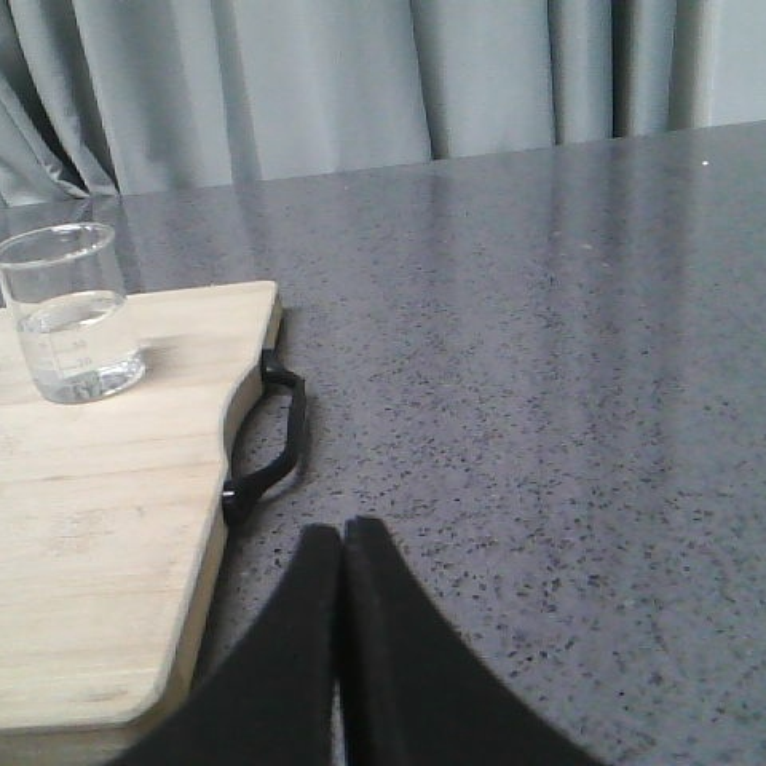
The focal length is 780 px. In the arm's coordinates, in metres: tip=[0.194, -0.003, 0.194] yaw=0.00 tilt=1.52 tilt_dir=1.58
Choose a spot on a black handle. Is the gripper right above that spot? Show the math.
Black handle: pixel (273, 439)
Spot straight below the gripper: below the image
Offset right in the image ≈ -0.043 m
Offset up in the image ≈ 0.179 m
Image right, in the arm's axes = (cos(yaw), sin(yaw)) = (cos(0.00), sin(0.00)) = (1.000, 0.000)
Image up, in the arm's axes = (-sin(yaw), cos(yaw)) = (0.000, 1.000)
Move = offset right · image right + offset up · image up = -0.043 · (1.000, 0.000) + 0.179 · (0.000, 1.000) = (-0.043, 0.179) m
New position = tip + move = (0.194, -0.003) + (-0.043, 0.179) = (0.151, 0.176) m
Distance to move = √((-0.043)² + 0.179²) = 0.184 m
Lined up (within 0.02 m)? 0.184 ≥ 0.02, so no
